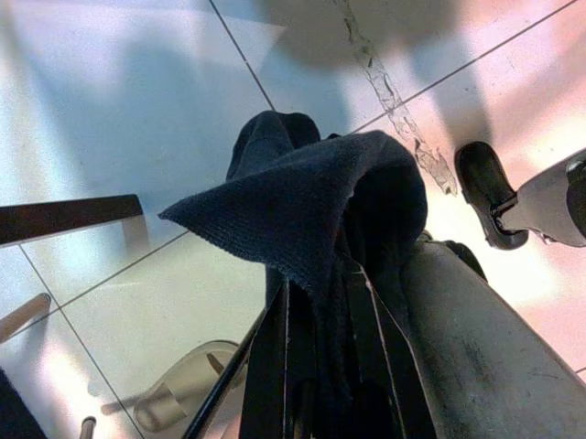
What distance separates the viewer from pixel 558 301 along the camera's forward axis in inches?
25.98

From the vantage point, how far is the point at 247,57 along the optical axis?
2.121ft

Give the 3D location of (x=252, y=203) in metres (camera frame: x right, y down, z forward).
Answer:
(-0.009, -0.003, 0.077)

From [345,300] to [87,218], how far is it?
0.581 metres

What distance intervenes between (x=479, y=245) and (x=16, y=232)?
2.234 feet

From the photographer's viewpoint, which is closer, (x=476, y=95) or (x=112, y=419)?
(x=476, y=95)

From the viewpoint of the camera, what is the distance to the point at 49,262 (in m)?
0.753

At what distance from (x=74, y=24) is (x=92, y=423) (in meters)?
0.791

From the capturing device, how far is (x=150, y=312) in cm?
75.6

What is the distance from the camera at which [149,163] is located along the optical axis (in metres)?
0.700

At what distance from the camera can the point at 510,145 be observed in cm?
62.8

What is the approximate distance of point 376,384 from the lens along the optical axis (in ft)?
0.215

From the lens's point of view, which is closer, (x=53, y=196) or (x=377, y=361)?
(x=377, y=361)

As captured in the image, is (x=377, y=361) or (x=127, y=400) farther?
(x=127, y=400)

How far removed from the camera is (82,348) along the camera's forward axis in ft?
2.565

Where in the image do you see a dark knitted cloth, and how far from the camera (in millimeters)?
(321, 210), 78 millimeters

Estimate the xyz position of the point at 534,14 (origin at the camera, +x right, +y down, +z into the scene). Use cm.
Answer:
(37.9, -32.4, 58.7)

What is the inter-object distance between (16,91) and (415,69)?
734 mm
